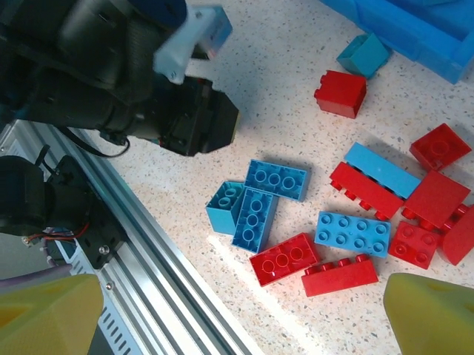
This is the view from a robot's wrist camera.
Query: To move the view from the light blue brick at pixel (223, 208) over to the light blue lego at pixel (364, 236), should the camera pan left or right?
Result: right
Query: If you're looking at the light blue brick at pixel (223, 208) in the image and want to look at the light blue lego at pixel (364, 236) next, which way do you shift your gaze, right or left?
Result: right
